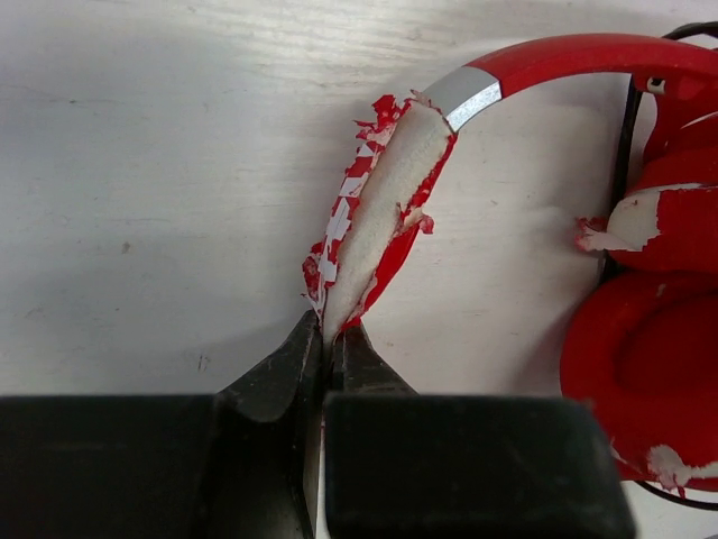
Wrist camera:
[INFO] camera range to the headband at [387, 197]: 10 centimeters
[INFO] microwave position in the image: not in view
